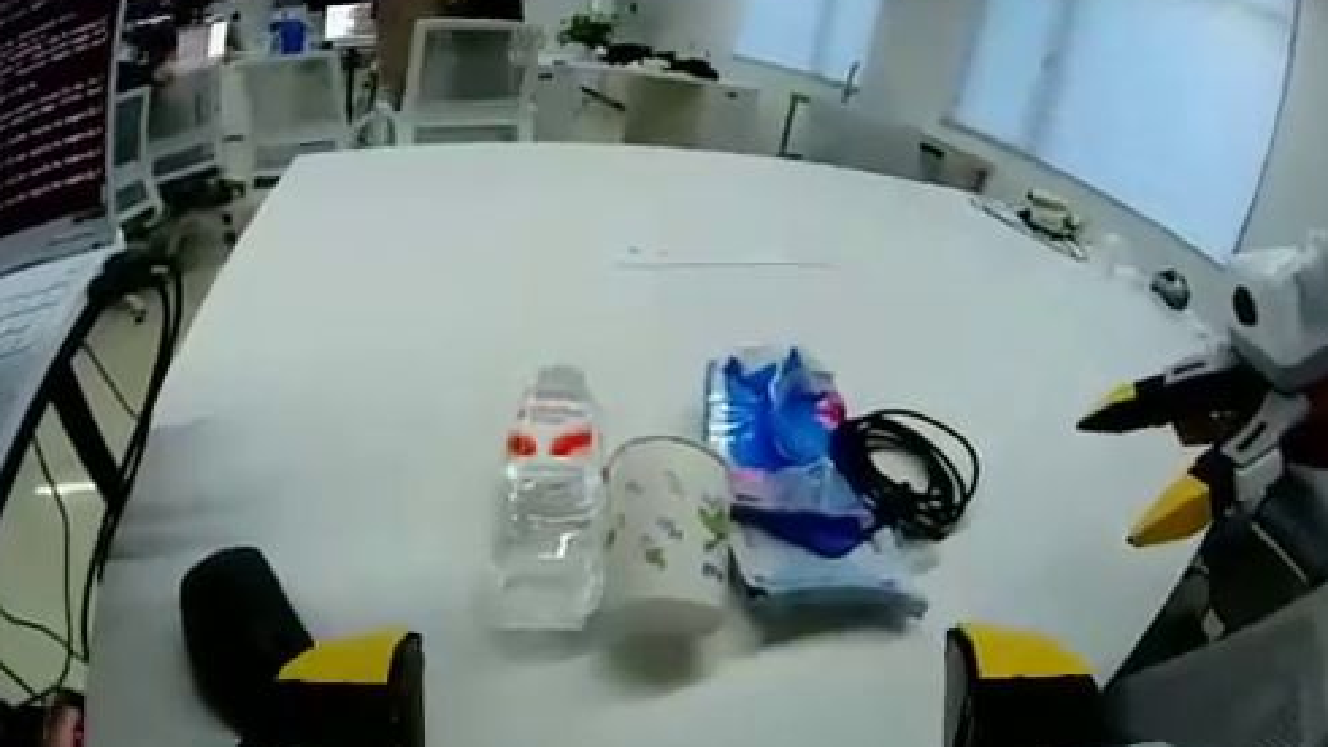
- If something is placed just left of the black computer mouse in the picture, is it on the side of the black computer mouse that faces the paper cup?
A. yes B. no
- B
- If you guide a person facing the camera toward the black computer mouse by clock directions, with 12 straight ahead, is it closer to 9 o'clock or 3 o'clock?
A. 9 o'clock B. 3 o'clock
- B
